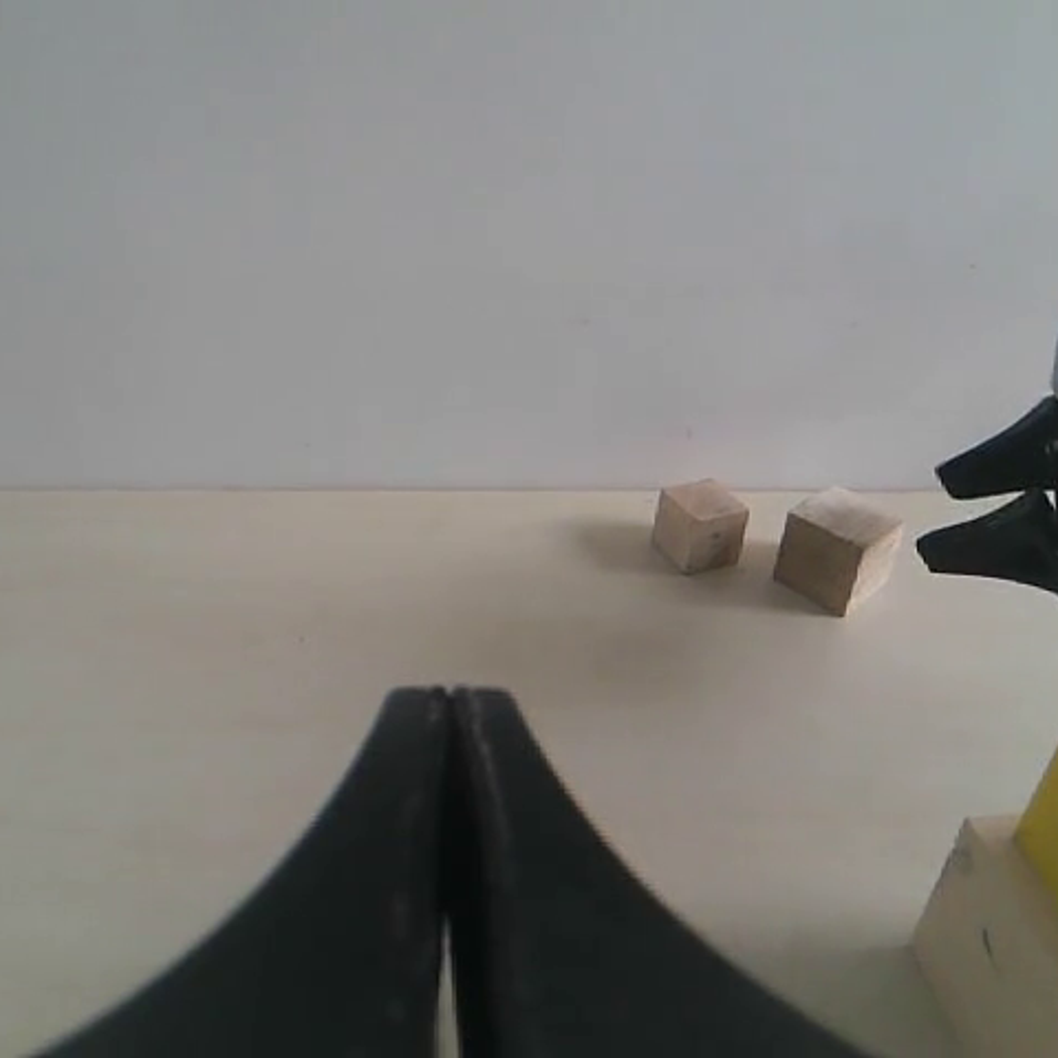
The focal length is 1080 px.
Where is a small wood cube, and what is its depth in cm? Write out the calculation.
Location: (840, 541)
Edge pixels: (787, 521), (886, 579)
Size in pixels = sqrt((886 - 787)^2 + (579 - 521)^2) = 115 px
Actual size ≈ 7.0 cm
Distance from the camera = focal length * actual size / size in pixels = 1080 * 7.0 / 115 = 65.7 cm
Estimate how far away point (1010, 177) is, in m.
0.640
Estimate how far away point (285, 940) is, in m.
0.070
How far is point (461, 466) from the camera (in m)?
0.725
